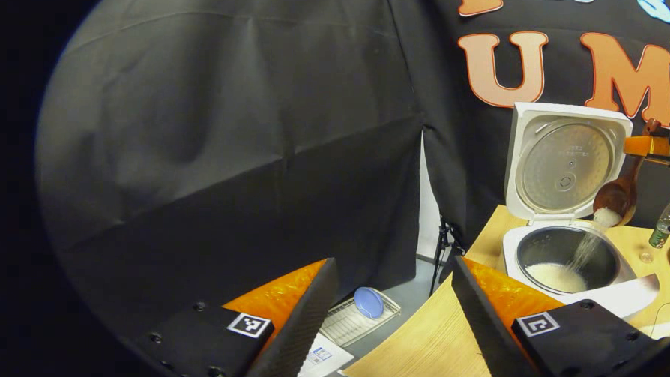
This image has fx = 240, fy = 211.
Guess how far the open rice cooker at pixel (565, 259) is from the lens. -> ~11.9 in
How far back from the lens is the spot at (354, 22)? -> ~24.7 in
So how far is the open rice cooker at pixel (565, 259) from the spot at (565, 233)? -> ~3.1 in
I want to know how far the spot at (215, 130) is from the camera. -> ~16.0 in
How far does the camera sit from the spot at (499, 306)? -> ~2.9 in
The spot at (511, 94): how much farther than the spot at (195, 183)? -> ~7.6 in
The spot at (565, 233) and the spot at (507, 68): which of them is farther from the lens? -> the spot at (507, 68)
